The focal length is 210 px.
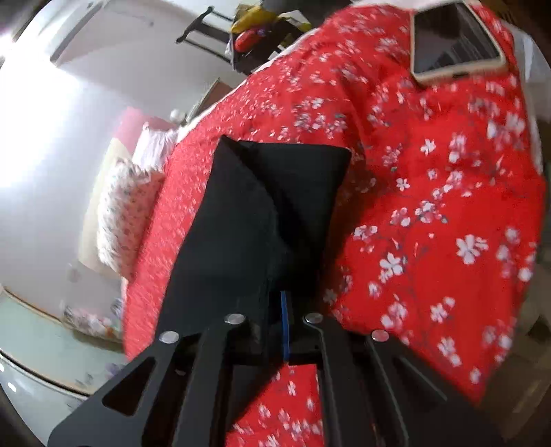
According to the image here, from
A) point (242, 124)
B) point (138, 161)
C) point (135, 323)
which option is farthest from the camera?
point (138, 161)

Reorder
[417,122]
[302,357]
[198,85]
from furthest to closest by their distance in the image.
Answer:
1. [198,85]
2. [417,122]
3. [302,357]

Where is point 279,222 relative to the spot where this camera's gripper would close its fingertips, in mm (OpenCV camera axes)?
(1, -37, -18)

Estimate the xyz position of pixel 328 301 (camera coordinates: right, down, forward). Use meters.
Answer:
(0.028, 0.041, 0.104)

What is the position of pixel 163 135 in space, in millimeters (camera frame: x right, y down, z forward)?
(-872, -683, 1384)

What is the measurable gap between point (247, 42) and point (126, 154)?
4.186 feet

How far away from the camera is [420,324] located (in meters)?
0.064

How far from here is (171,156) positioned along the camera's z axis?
124.1 centimetres

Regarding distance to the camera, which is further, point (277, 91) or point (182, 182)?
point (182, 182)

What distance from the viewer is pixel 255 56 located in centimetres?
102.9

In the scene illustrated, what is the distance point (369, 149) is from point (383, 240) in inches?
2.28

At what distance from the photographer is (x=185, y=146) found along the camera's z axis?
84.7cm

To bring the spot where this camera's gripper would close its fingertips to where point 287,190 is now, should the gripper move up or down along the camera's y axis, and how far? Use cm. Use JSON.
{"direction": "up", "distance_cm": 5.5}

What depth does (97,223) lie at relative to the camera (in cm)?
136.2

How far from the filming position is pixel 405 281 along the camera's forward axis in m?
0.077

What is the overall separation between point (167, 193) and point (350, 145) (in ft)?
2.800

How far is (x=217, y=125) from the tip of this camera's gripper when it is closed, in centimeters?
43.2

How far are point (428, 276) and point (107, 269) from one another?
7.153 feet

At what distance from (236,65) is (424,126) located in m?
1.554

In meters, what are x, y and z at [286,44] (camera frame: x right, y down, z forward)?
(0.079, -1.406, 1.230)

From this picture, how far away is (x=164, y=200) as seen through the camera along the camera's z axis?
0.784 m

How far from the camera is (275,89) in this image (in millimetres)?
251

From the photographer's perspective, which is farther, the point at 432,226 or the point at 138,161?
the point at 138,161

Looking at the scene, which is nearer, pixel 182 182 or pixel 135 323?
pixel 182 182

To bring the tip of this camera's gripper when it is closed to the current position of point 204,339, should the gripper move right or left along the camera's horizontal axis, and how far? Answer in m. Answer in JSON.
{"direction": "left", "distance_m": 0.026}

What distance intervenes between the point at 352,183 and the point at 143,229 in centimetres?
118.8

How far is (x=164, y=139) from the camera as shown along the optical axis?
4.449 ft
